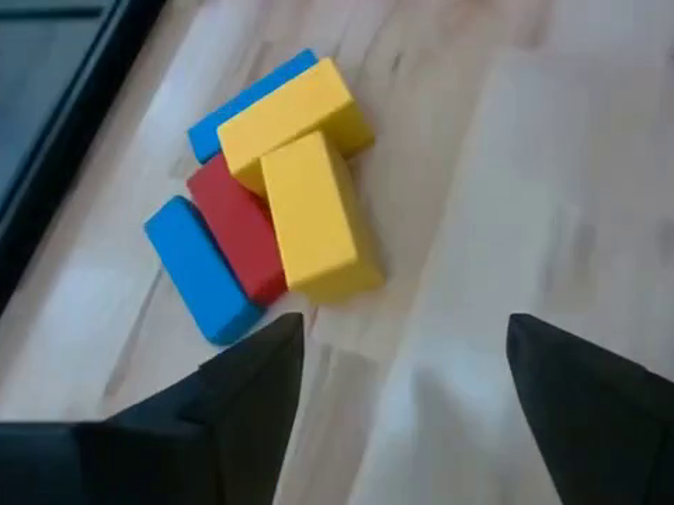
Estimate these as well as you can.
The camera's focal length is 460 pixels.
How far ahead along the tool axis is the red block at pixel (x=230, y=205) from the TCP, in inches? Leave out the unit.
4.2
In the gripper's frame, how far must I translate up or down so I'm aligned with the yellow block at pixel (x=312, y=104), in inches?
up by 2.0
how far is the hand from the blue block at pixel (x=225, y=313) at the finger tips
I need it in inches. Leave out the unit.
4.2
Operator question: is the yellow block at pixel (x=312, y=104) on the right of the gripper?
no
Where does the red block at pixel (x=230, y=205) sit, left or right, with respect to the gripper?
left
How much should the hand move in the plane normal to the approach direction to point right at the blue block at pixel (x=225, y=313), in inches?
left by 2.8, then down by 1.3
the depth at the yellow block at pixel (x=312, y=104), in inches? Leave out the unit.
7.6
